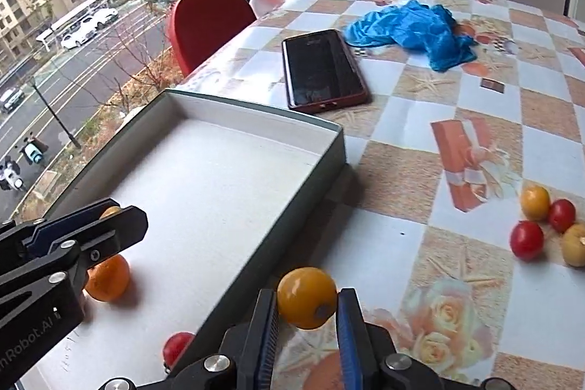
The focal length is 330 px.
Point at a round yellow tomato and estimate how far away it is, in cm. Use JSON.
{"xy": [307, 297], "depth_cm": 11.2}
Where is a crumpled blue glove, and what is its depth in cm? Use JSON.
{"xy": [411, 28], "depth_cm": 31.6}
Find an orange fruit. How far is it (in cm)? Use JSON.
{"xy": [108, 276], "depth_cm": 19.1}
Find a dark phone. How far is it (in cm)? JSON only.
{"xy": [322, 69], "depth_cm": 32.0}
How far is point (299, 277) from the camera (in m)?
0.115
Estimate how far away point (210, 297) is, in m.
0.201
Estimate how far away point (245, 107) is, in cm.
26.8
